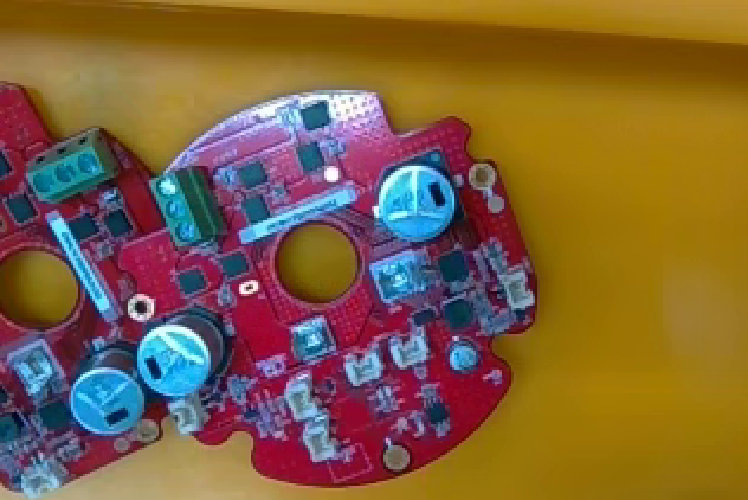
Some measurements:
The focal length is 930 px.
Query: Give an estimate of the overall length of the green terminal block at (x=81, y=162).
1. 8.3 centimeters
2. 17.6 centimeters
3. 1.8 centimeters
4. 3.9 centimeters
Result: 3
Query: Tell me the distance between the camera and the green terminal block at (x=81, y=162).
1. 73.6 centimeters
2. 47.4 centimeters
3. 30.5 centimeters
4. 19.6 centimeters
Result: 4
